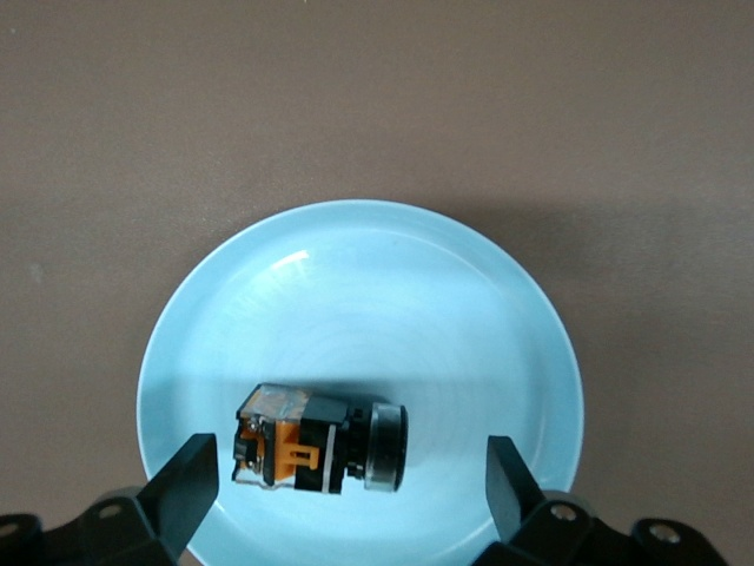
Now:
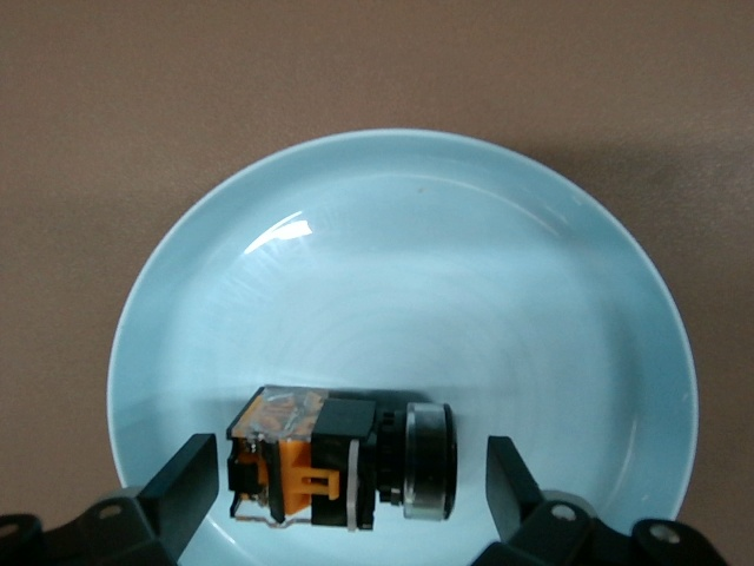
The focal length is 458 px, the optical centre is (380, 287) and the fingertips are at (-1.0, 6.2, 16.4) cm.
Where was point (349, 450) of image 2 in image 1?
[328, 433]
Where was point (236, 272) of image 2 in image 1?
[247, 293]
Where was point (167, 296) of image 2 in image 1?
[193, 308]
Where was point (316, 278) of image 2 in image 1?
[310, 302]
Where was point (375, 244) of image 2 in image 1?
[357, 280]
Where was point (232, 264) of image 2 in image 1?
[245, 286]
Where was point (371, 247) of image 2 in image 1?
[354, 281]
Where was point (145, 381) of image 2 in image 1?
[168, 373]
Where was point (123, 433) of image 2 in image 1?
[146, 412]
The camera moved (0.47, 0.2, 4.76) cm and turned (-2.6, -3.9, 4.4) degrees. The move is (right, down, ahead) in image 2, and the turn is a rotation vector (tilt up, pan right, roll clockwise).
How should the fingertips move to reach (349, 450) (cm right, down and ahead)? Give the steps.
Same point in image 1: (328, 433)
Lens distortion: small
With the camera's turn undone = (328, 433) rotated by (2.6, 3.9, -4.4) degrees = (370, 412)
Parallax in y = 412 − 450 = -38 px
Pixels from centre = 412 − 287 = 125 px
Depth = (focal length × move down − pixels from centre × move ahead) ÷ parallax = (458 × 0.2 − 125 × 4.76) ÷ (-38) = (91.6 − 595) ÷ (-38) = -503.4 ÷ (-38) = 13.2 cm
Right of the camera = (x − centre x) × depth ÷ focal length = (349 − 380) × 13.2 ÷ 458 = -0.9 cm
Down from the camera = (y − centre y) × depth ÷ focal length = (450 − 287) × 13.2 ÷ 458 = 4.7 cm
Offset = (right, down, depth) − fingertips = (-0.9, 4.7, 13.2) − (-1.0, 6.2, 16.4) = (0.1, -1.5, -3.2) cm
If I closed now, would that point be between the fingertips? maybe
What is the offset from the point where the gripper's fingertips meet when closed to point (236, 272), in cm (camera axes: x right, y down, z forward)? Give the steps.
Same point in image 1: (247, 293)
Lens distortion: small
With the camera's turn undone = (247, 293) rotated by (2.6, 3.9, -4.4) degrees = (280, 281)
Parallax in x = 280 − 236 = 44 px
Pixels from centre = 280 − 380 = -100 px
Depth = (focal length × move right − pixels from centre × move ahead) ÷ parallax = (458 × 0.47 − (-100) × 4.76) ÷ 44 = (215.26 − (-476)) ÷ 44 = 691.26 ÷ 44 = 15.7 cm
Right of the camera = (x − centre x) × depth ÷ focal length = (236 − 380) × 15.7 ÷ 458 = -4.9 cm
Down from the camera = (y − centre y) × depth ÷ focal length = (272 − 287) × 15.7 ÷ 458 = -0.5 cm
Offset = (right, down, depth) − fingertips = (-4.9, -0.5, 15.7) − (-1.0, 6.2, 16.4) = (-3.9, -6.7, -0.7) cm
If I closed now, would that point be between the fingertips? no
